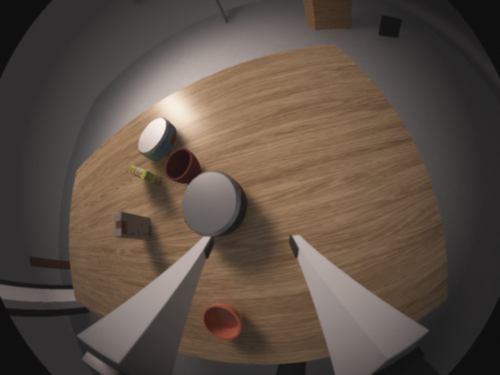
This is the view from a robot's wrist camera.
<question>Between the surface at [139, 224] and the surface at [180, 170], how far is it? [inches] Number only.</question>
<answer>4.6</answer>
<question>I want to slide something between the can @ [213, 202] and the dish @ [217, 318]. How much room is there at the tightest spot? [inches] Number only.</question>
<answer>3.5</answer>
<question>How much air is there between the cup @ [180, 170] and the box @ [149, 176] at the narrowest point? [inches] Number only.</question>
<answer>1.6</answer>
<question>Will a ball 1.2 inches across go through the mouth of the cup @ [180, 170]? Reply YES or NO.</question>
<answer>YES</answer>
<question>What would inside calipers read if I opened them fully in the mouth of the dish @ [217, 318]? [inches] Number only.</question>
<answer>1.9</answer>
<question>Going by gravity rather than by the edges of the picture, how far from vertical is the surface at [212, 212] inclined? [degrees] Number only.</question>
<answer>90</answer>
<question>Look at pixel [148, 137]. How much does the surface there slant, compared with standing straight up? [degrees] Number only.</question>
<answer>90</answer>
